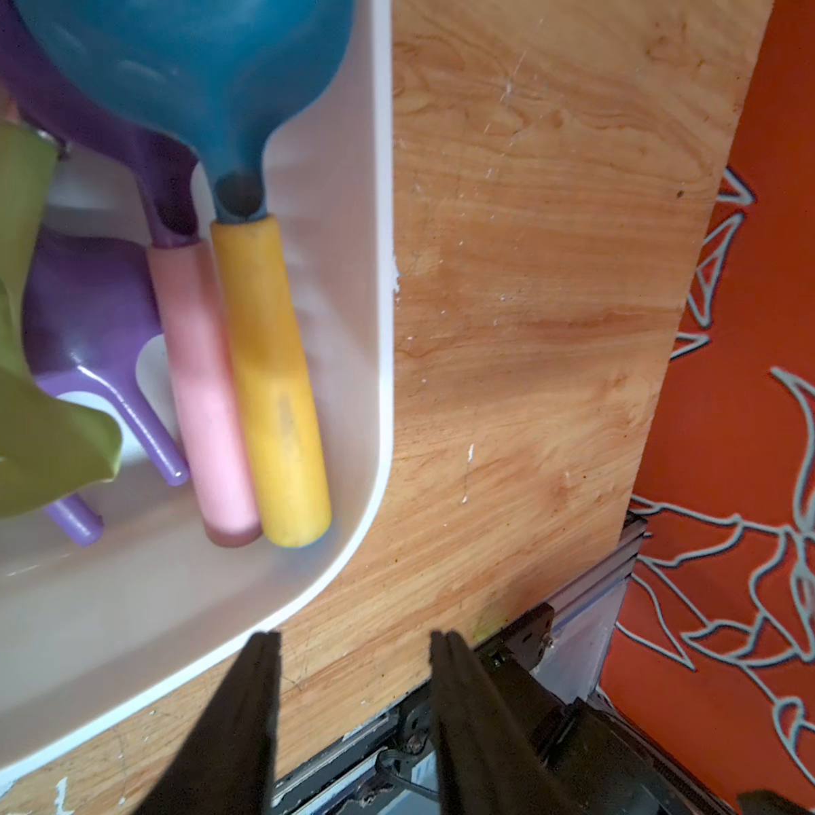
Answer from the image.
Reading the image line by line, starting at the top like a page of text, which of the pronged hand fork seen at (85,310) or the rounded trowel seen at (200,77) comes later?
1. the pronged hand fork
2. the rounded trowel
1
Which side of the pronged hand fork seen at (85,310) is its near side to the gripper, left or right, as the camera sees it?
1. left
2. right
2
